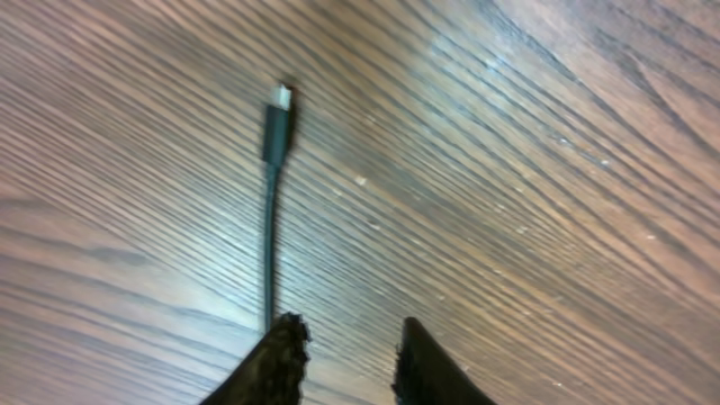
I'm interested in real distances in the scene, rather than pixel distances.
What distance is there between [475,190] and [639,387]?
0.401ft

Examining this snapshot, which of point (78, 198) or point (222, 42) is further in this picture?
point (78, 198)

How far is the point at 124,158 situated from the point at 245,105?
2.09 inches

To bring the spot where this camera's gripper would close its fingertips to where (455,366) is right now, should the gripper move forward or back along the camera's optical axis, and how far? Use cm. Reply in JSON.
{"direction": "back", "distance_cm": 2.8}

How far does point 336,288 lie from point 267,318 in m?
0.035

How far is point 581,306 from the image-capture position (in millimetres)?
148

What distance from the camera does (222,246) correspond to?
14.8 centimetres

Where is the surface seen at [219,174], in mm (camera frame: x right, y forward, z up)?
(-52, 138, 10)

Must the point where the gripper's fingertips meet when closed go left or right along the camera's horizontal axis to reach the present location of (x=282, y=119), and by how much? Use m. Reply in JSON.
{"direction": "left", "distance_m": 0.025}

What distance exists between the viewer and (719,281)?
141 mm

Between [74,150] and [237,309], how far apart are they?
0.089 meters

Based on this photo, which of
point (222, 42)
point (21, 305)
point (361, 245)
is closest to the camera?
point (222, 42)

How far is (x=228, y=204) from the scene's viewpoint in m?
0.142

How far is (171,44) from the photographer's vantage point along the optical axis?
0.404 ft

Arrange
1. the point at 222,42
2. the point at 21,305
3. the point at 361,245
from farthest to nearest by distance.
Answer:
the point at 21,305
the point at 361,245
the point at 222,42

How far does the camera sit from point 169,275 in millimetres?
154

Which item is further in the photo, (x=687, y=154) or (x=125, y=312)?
(x=125, y=312)

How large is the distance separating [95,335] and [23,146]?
89 mm

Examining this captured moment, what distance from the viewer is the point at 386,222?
140mm

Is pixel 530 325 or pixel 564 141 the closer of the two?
pixel 564 141

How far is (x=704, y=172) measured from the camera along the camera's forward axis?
128 mm

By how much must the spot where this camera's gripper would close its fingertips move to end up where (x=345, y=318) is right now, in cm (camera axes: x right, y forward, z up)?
(-0.4, 6.2, -1.6)

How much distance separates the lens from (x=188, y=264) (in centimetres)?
15.2

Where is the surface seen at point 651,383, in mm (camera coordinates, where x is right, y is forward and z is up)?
(130, 159, -80)

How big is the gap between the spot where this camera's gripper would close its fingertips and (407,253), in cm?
5.5

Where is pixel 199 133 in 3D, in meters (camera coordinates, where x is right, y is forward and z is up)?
(-0.057, 0.133, 0.025)

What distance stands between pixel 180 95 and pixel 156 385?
14.0 centimetres
